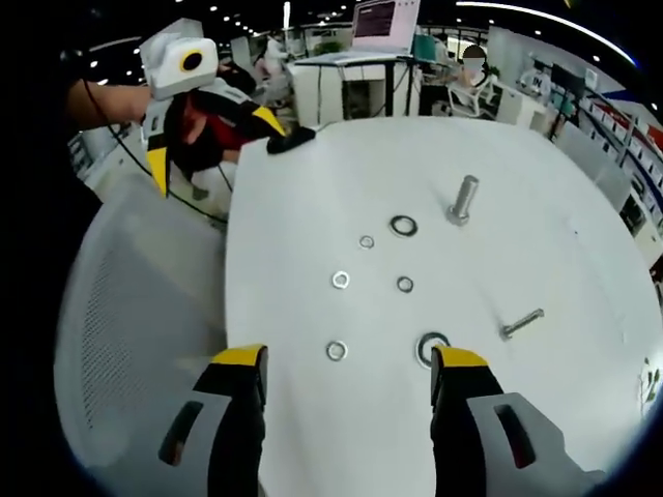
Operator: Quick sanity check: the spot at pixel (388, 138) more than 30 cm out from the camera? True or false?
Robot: true
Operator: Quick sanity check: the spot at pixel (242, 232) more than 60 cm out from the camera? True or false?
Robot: false
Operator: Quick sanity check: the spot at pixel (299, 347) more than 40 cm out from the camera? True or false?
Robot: false
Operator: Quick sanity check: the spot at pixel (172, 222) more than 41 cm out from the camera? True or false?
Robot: false
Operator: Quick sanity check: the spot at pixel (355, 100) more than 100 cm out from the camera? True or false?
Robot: true
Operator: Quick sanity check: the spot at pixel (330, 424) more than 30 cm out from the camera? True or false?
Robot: false
